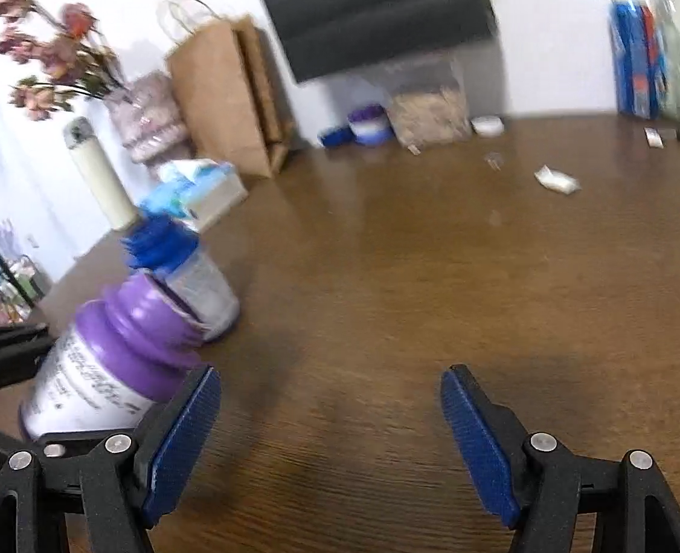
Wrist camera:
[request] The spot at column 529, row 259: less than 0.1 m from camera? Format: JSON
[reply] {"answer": false}
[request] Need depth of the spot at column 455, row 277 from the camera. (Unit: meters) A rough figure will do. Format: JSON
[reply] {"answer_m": 0.25}
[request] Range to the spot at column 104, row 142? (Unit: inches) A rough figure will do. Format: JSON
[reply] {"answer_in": 30}
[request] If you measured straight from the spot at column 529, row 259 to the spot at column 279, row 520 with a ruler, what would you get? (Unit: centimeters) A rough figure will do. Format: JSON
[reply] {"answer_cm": 23}
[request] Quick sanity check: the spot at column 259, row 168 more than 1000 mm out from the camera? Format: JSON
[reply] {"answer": false}
